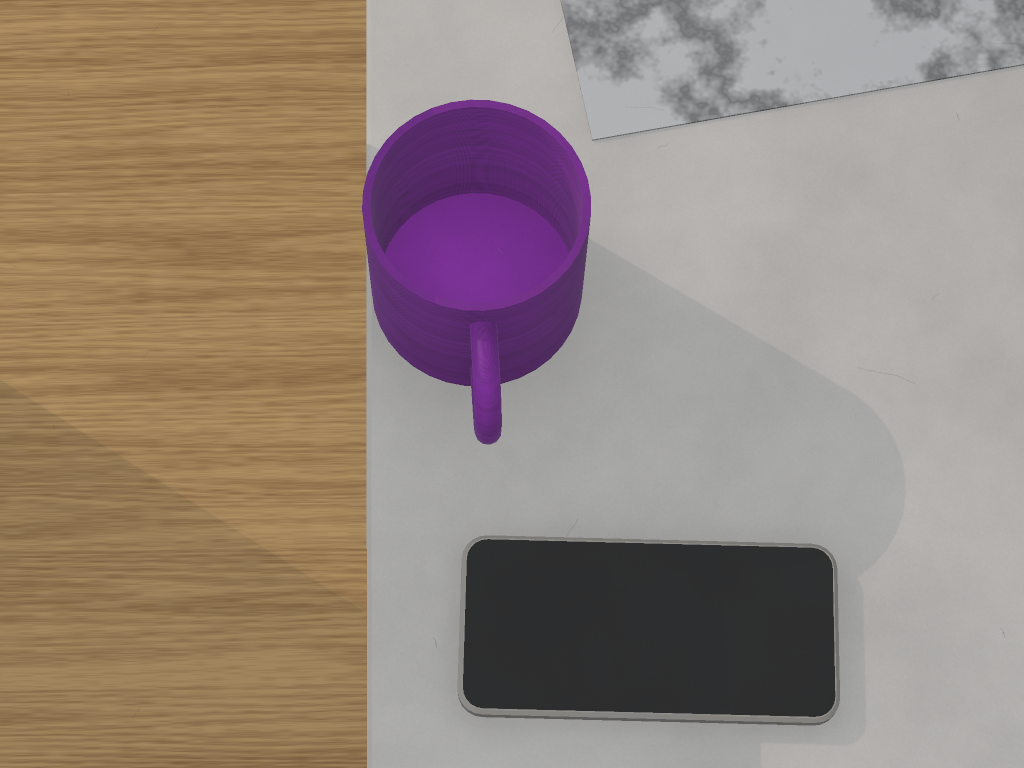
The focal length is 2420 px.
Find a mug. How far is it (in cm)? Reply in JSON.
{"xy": [477, 241], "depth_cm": 95.7}
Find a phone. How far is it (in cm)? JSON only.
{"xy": [649, 630], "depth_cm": 90.2}
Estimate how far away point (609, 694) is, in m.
0.894
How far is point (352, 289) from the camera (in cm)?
193.4
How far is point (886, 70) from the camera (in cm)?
98.7
